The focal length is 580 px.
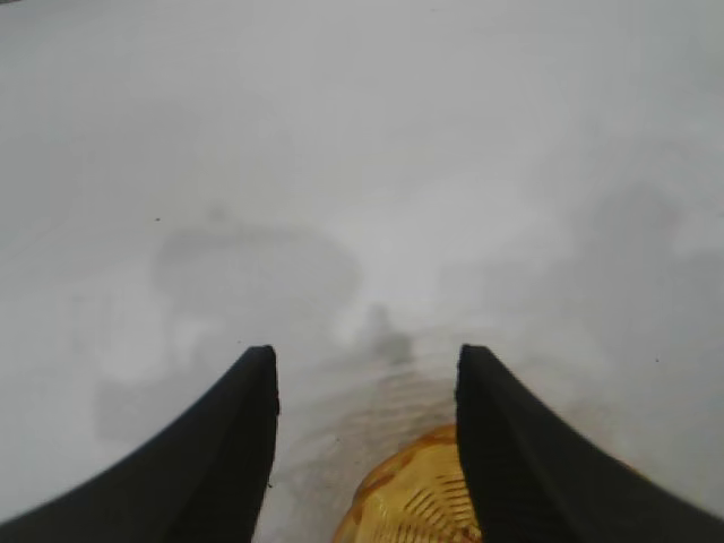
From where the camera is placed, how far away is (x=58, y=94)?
28.3 cm

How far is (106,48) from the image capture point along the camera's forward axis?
0.29m

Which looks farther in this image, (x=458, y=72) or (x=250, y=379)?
(x=458, y=72)

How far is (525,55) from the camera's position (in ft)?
0.96

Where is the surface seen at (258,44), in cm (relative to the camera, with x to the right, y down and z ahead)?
(-5.5, -10.5, 29.0)

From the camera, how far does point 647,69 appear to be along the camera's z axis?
296mm

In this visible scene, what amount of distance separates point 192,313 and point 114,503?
212mm

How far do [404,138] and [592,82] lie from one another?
0.324ft

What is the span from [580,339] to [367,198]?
12.2 cm

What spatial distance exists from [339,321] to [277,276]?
36 mm

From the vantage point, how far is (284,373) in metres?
0.27

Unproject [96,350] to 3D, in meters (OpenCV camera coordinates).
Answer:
(-0.125, 0.043, 0.269)

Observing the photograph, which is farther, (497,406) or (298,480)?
(298,480)

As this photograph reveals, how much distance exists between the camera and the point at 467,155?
286 millimetres

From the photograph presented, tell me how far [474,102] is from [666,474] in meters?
0.20

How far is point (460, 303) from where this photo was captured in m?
0.28

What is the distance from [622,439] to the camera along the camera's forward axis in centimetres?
27.3

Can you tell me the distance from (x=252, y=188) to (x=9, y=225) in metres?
0.11

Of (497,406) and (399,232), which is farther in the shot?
(399,232)

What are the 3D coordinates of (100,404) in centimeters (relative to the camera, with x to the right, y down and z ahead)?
(-12.2, 6.7, 26.7)

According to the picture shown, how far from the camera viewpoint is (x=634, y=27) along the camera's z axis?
0.30 m
